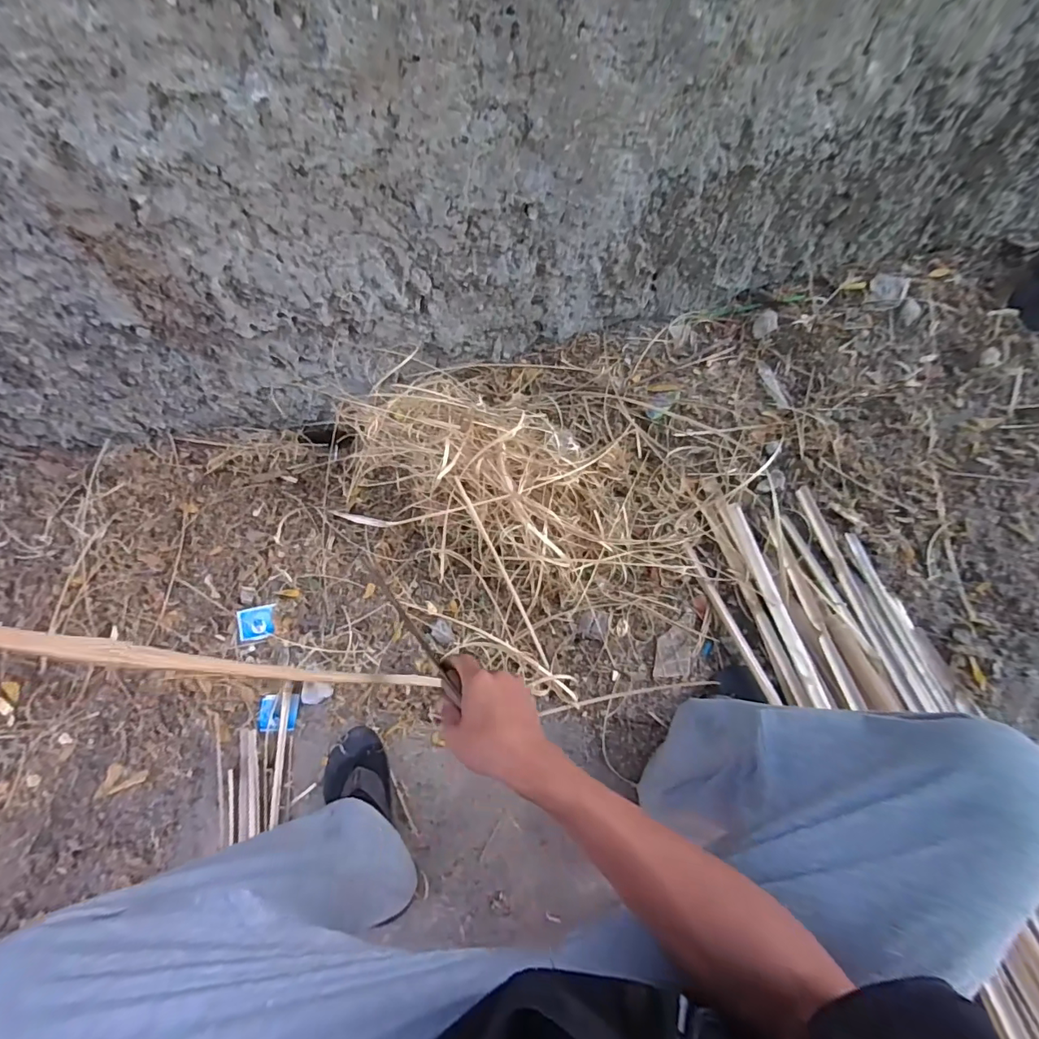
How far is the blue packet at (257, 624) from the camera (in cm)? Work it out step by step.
Edges: (254, 606), (254, 644)
Physical size ≈ 6.8 cm
Size in the image = 644 − 606 = 38 px
Focal length ≈ 490 px
Distance from the camera = focal length × physical size ÷ size in the image = 490 × 6.8 ÷ 38 = 87.7 cm
